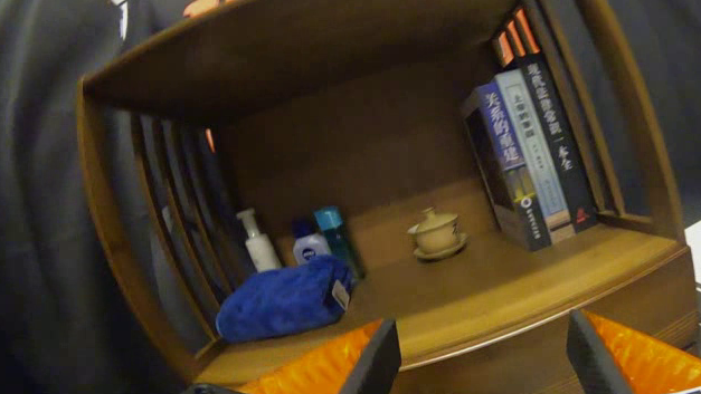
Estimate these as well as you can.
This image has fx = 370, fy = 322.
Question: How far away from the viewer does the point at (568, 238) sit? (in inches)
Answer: 17.5 inches

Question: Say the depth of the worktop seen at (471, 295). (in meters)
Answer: 0.399 meters

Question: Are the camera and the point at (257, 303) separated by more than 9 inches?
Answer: yes

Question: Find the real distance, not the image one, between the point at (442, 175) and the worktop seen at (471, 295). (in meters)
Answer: 0.349 meters

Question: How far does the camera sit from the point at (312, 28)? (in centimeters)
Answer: 43.5 centimeters

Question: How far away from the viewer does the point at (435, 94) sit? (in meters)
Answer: 0.691 meters

